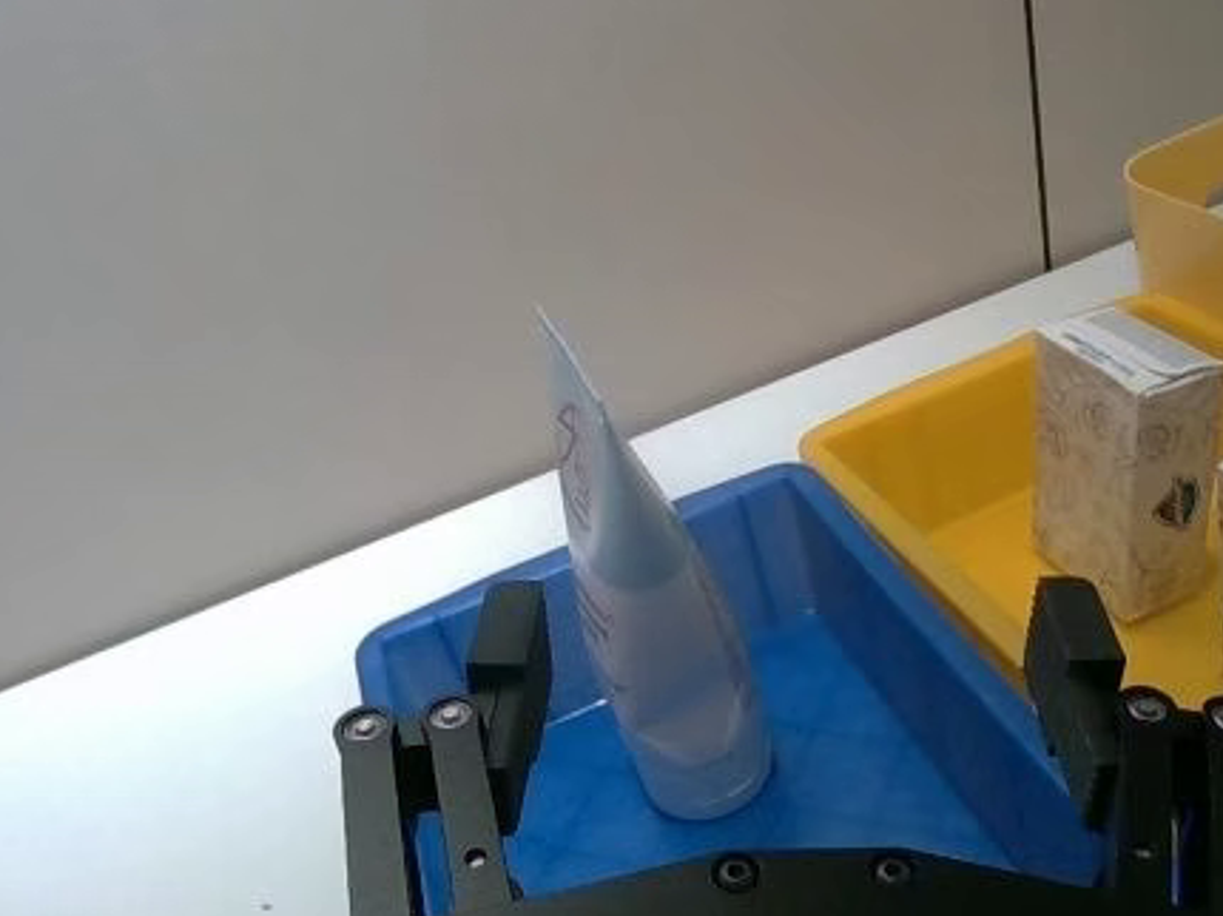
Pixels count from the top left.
(1) Tell me if the pale blue tube is wider than 2 centimeters. (yes/no)
Solution: yes
